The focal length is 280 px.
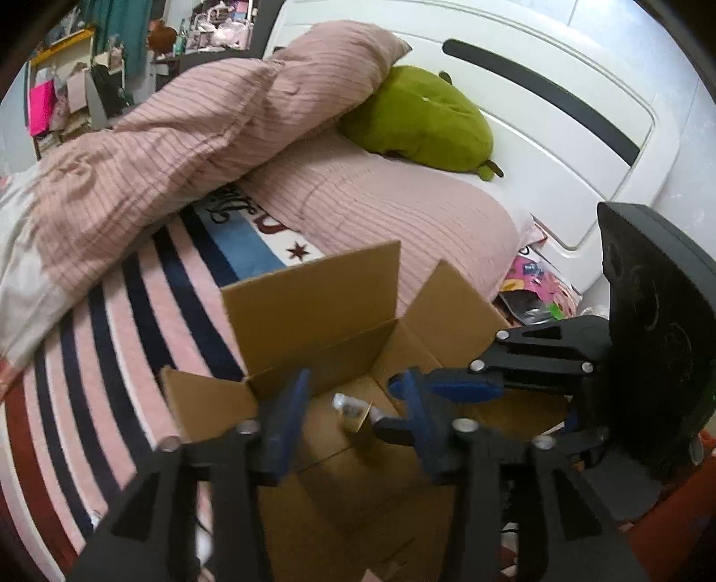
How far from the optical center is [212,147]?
281mm

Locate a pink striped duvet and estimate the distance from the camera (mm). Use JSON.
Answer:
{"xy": [179, 148], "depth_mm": 260}

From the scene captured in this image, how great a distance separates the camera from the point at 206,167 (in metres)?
0.34

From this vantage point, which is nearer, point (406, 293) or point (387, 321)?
point (387, 321)

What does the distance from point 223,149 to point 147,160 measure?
0.12 m

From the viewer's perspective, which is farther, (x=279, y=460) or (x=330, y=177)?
(x=330, y=177)

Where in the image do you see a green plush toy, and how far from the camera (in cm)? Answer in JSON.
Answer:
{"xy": [416, 121], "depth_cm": 42.0}

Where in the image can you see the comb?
(354,414)

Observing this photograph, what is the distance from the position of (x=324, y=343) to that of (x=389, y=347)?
7.9 centimetres

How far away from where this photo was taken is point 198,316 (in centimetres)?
29.9

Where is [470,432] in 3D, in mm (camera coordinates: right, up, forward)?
(34, -38, 70)

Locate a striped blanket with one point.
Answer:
[112,314]

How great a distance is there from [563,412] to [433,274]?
136 millimetres

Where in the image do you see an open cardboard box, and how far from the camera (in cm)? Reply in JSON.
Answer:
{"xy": [313, 314], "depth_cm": 18.0}

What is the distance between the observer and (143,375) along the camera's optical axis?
0.764 ft

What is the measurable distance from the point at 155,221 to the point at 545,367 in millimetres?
525

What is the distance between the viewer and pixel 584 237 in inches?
17.02

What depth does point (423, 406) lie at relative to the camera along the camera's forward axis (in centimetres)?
8.9

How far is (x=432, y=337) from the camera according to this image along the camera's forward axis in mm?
210

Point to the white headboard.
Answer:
[560, 112]

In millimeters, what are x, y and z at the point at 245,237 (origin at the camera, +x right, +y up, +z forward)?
(-173, 102, 395)

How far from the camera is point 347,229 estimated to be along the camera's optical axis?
1.226 feet

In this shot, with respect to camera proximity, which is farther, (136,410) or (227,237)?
(227,237)
